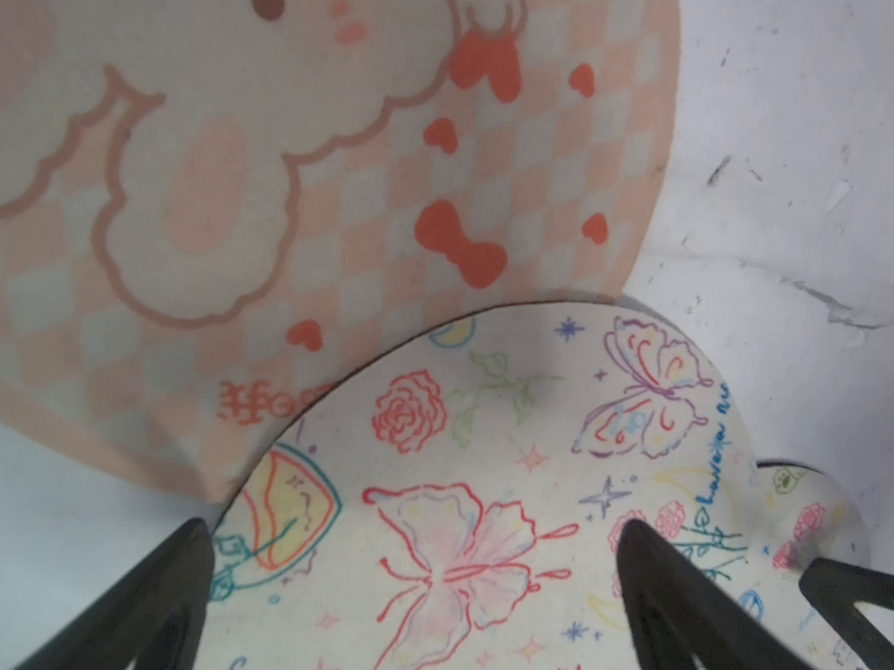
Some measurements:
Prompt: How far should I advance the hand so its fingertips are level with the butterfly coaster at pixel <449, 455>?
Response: 22 mm

